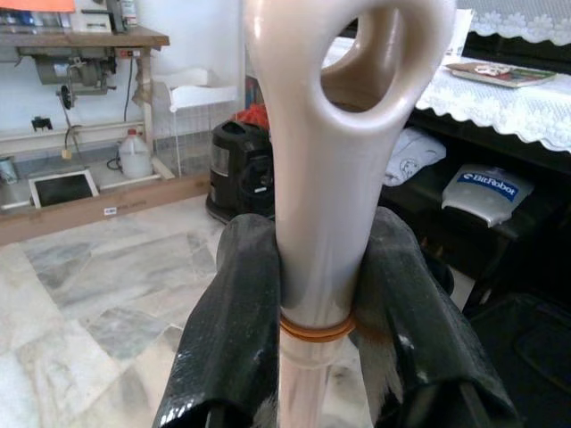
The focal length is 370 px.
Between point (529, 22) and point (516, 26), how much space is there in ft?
0.104

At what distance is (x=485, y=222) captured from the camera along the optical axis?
2.939ft

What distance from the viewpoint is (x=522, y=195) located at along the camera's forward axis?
94.8cm

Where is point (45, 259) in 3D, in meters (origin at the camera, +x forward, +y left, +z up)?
(1.285, 0.871, -0.170)

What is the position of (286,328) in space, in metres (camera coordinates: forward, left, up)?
(0.095, 0.001, -0.031)

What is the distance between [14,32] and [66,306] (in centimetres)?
94.4

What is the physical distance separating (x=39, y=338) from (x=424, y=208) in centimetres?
115.2

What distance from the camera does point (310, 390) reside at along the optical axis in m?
0.125

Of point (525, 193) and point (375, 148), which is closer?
point (375, 148)

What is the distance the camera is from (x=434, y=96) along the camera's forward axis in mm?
1006

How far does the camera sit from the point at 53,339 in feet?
3.353

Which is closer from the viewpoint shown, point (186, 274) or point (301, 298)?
point (301, 298)

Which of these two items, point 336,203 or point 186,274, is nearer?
point 336,203

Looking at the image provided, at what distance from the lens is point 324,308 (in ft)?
0.285

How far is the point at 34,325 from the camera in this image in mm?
1056

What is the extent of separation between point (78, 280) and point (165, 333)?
0.397 meters

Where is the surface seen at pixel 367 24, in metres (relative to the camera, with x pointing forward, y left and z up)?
(0.066, -0.014, 0.034)

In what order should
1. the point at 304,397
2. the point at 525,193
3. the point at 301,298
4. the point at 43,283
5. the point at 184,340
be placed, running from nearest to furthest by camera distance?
1. the point at 184,340
2. the point at 301,298
3. the point at 304,397
4. the point at 525,193
5. the point at 43,283

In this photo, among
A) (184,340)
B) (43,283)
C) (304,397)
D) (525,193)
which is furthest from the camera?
(43,283)

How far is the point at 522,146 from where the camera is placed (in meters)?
0.883

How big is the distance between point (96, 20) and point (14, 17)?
26.9 centimetres

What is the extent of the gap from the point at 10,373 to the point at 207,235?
73.8cm

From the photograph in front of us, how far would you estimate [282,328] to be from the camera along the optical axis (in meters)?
0.096
